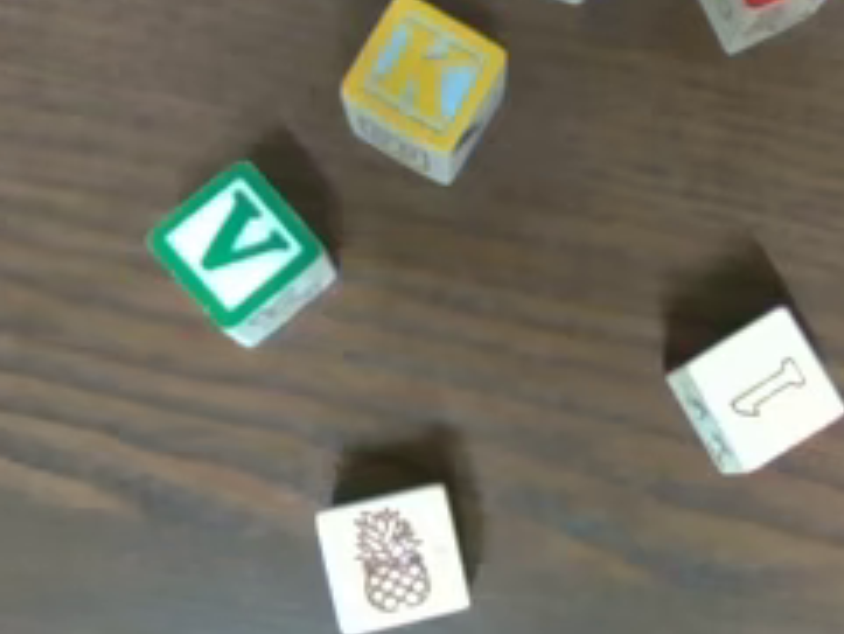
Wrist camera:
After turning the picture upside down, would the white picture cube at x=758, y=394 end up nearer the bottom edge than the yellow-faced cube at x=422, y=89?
No
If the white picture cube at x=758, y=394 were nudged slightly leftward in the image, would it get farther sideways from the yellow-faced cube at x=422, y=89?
No
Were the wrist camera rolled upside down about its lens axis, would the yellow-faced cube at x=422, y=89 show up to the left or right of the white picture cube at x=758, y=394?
Right
